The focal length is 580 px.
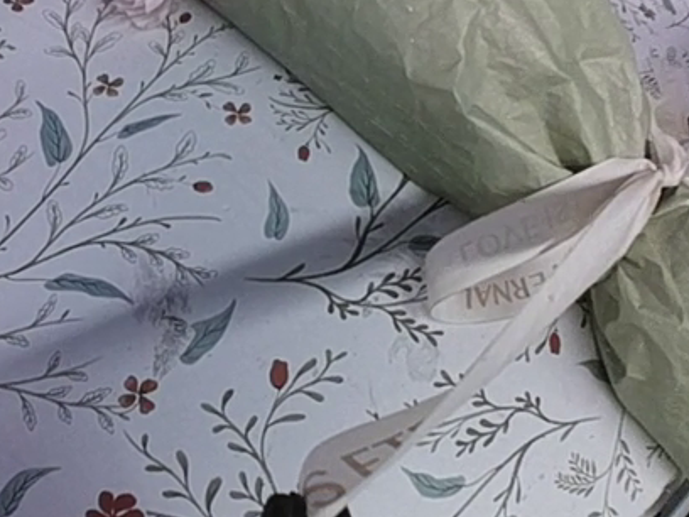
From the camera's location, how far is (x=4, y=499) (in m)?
0.170

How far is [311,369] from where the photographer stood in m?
0.224

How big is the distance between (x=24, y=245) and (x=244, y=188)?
3.77 inches

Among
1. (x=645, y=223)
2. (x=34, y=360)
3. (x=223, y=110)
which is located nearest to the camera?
(x=34, y=360)

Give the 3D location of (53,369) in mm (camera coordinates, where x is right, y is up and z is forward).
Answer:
(-107, -42, 193)

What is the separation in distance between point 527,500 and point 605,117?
0.537ft

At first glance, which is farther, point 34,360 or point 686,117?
point 686,117

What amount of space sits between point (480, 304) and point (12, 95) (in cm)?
23.2

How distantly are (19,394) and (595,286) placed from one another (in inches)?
9.74

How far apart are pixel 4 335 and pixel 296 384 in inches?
4.53

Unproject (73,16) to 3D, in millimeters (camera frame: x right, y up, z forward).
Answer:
(-135, 121, 248)

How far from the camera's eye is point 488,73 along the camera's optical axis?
8.02 inches

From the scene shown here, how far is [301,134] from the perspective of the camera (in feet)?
0.857

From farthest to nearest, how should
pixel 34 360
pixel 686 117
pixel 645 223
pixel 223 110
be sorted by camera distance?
pixel 686 117 > pixel 223 110 > pixel 645 223 > pixel 34 360

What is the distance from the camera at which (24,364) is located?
0.190 m

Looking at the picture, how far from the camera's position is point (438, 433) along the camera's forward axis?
0.753 feet

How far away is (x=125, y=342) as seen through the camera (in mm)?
206

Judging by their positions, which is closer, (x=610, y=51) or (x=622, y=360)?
(x=610, y=51)

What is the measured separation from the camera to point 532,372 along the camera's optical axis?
253 mm

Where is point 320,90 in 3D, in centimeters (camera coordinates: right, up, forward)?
(-1.1, 7.8, 25.9)

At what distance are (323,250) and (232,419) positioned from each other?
0.080 m

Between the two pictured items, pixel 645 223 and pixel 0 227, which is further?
pixel 645 223

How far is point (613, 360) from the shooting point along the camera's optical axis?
0.819ft
